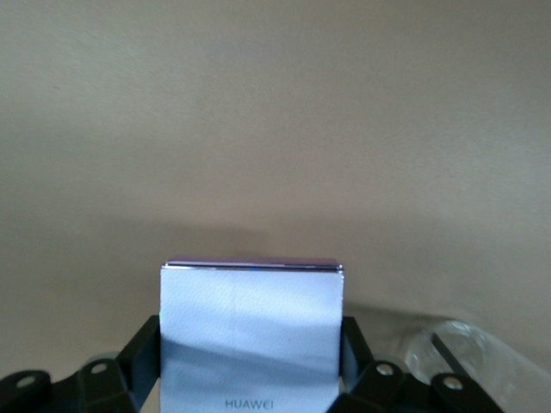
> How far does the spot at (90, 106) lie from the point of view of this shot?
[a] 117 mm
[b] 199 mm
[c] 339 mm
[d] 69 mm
[b]
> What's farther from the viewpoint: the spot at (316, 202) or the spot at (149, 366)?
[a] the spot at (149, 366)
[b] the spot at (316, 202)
[b]
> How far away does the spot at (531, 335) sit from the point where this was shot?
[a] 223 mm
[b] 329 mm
[a]
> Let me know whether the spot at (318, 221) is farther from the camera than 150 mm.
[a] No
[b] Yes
[b]
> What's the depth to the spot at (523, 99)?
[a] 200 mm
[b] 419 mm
[a]
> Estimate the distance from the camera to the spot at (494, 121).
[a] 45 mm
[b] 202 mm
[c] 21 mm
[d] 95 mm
[b]
